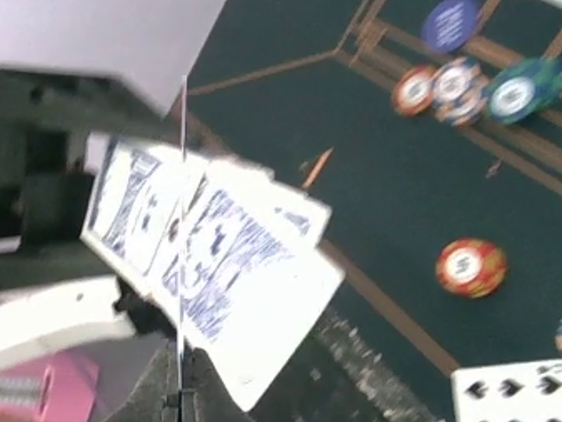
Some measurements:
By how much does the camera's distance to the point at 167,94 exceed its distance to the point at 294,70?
approx. 15.3 centimeters
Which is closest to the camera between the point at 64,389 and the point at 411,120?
the point at 411,120
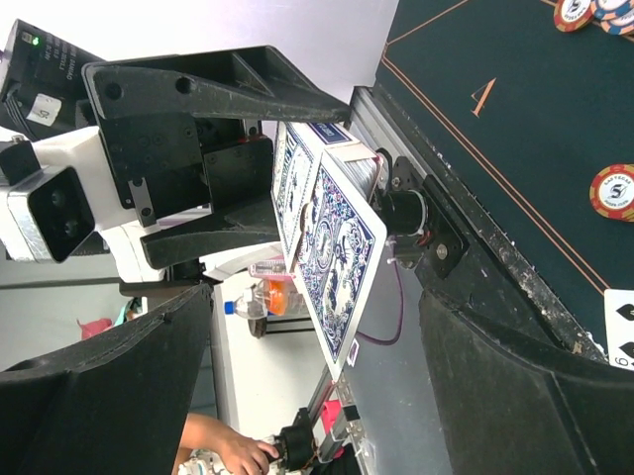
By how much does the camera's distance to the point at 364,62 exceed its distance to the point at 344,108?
approx. 51.0 centimeters
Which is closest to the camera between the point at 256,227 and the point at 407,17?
the point at 256,227
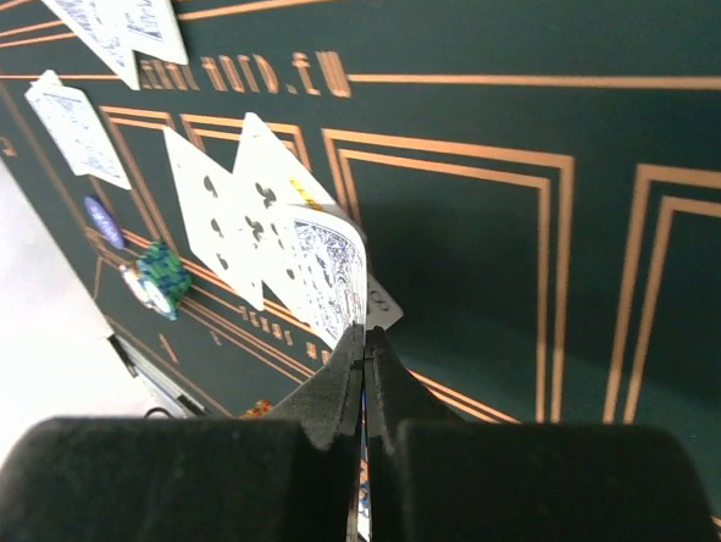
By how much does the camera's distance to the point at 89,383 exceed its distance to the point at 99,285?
approx. 19.0 centimeters
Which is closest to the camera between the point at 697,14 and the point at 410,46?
the point at 697,14
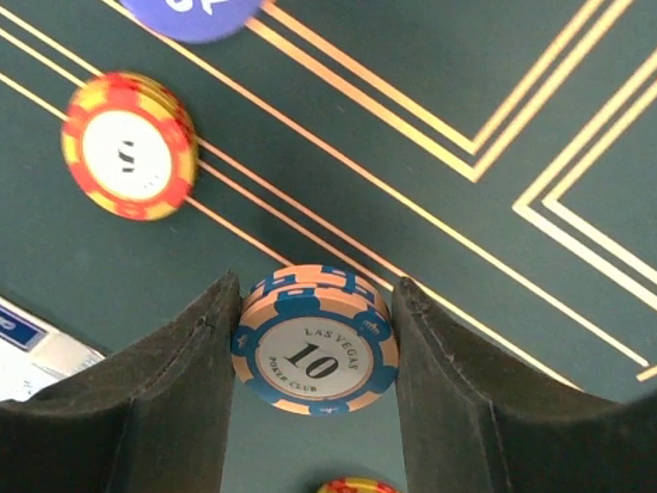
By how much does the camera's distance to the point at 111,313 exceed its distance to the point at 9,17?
approx. 4.7 centimeters
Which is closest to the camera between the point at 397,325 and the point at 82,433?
the point at 82,433
